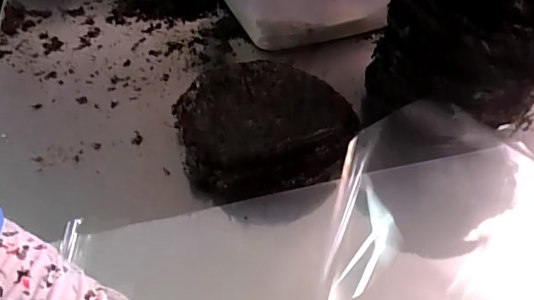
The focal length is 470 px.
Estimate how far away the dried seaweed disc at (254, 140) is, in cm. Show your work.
Endpoints: (175, 123), (359, 123)
True size ≈ 22.6 cm
Size in pixels = 359 - 175 = 184 px
Distance = focal length × true size / size in pixels = 470 × 22.6 / 184 = 57.7 cm
